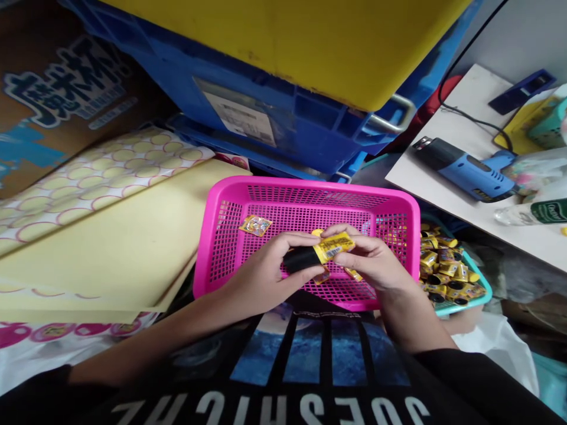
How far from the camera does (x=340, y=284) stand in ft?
1.126

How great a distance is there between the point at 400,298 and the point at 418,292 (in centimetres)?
2.4

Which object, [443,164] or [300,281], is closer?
[300,281]

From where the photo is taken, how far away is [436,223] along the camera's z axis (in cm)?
53.8

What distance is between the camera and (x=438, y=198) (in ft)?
1.302

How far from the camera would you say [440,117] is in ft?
1.473

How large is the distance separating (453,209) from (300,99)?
1.516ft

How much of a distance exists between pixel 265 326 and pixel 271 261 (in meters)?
0.078

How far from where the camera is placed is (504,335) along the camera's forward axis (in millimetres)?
480

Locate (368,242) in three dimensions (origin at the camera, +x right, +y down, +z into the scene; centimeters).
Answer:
(10.2, 4.7, 21.0)

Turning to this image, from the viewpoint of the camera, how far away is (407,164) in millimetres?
410

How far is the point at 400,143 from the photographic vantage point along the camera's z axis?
0.626 meters

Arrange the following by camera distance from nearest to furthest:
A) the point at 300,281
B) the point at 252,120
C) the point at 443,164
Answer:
the point at 300,281
the point at 252,120
the point at 443,164

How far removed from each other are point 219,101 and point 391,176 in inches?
14.93

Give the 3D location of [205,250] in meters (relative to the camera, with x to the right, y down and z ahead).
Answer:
(-0.110, 0.073, 0.282)

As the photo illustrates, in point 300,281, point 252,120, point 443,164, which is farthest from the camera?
point 443,164

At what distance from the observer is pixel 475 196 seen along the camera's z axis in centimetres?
37.6

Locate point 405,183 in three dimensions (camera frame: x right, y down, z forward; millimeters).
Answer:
(285, -91, 400)

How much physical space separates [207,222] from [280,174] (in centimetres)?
21.1

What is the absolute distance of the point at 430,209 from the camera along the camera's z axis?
21.62 inches

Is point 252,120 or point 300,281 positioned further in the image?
point 252,120

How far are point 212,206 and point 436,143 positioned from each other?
0.474m
